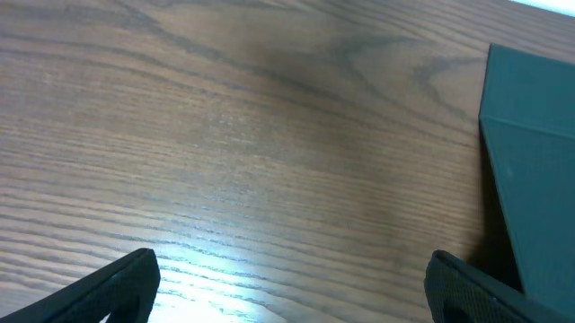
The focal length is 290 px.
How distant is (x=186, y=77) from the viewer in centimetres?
26.2

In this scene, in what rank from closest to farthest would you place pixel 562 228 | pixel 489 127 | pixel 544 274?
pixel 544 274, pixel 562 228, pixel 489 127

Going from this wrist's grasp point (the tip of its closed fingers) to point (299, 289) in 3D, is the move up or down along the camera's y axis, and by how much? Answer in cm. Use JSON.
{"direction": "down", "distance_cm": 8.3}

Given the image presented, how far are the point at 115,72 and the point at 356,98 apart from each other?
0.720 feet

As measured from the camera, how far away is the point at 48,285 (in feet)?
0.798

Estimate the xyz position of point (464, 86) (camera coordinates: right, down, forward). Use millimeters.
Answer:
(176, -76, 292)

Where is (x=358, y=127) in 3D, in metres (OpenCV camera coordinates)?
(0.066, -0.033, 0.278)

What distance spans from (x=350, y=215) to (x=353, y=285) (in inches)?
2.58

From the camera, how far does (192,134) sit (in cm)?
26.1

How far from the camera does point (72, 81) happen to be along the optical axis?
0.251m

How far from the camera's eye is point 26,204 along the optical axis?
24.4 centimetres

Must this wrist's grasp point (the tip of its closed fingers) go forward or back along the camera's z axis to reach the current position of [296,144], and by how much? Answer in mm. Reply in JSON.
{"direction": "forward", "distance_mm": 176}

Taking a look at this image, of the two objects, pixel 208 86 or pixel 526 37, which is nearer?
pixel 208 86

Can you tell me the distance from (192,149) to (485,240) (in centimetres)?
29.7

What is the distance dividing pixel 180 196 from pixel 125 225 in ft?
0.172

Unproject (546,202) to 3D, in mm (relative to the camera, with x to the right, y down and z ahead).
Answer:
(226, 36, 254)

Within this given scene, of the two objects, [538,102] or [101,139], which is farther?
[538,102]

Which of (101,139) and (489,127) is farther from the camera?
(489,127)

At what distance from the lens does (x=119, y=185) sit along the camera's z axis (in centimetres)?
25.2

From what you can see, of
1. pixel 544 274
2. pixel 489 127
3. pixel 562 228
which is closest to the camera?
pixel 544 274

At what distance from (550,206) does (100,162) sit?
394mm

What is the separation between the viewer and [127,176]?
0.253 meters

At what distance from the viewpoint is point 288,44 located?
0.898 ft

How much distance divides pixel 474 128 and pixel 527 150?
0.052 m

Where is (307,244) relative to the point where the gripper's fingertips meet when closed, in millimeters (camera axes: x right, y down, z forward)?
(18, 42, 173)

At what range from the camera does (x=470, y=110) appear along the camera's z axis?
0.292 m

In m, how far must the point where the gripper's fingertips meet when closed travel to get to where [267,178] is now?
0.174
